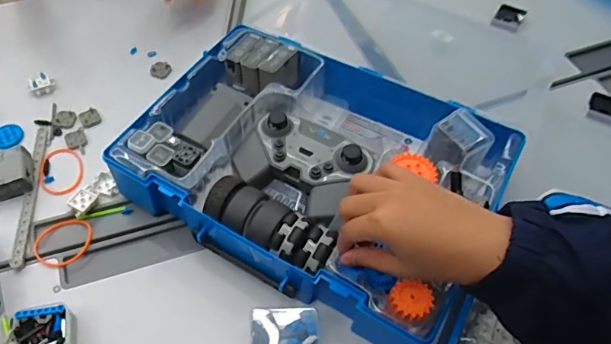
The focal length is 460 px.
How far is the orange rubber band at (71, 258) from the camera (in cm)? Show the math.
Opposite edges: (33, 242), (91, 242)
Actual size ≈ 6.4 cm
Size in pixels = 91 - 33 = 58 px
Distance = focal length * actual size / size in pixels = 460 * 6.4 / 58 = 50.8 cm
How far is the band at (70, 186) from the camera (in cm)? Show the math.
Opposite edges: (61, 147), (61, 195)
Actual size ≈ 5.8 cm
Size in pixels = 195 - 147 = 48 px
Distance = focal length * actual size / size in pixels = 460 * 5.8 / 48 = 55.6 cm
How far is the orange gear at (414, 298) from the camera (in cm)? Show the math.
Opposite edges: (387, 300), (435, 300)
Actual size ≈ 4.0 cm
Size in pixels = 435 - 387 = 48 px
Distance = focal length * actual size / size in pixels = 460 * 4.0 / 48 = 38.3 cm
